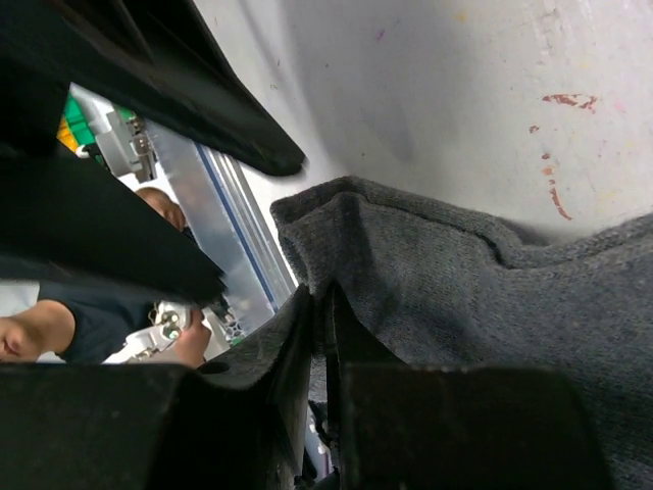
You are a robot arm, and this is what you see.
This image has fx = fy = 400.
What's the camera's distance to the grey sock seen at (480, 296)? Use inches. 3.8 inches
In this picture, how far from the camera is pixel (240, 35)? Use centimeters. 17.7 centimeters
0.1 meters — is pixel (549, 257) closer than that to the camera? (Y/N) Y
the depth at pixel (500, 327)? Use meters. 0.093 meters
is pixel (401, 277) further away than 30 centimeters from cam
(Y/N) N
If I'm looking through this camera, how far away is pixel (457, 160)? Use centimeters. 9.7 centimeters
